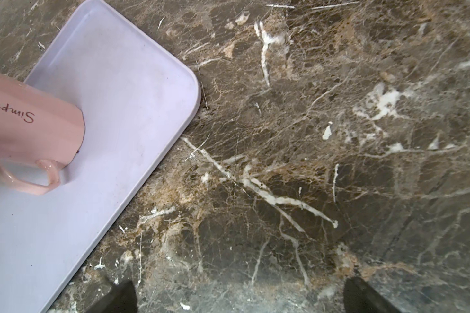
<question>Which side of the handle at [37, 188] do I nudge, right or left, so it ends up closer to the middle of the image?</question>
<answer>left</answer>
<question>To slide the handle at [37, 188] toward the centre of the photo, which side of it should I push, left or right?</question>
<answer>left</answer>
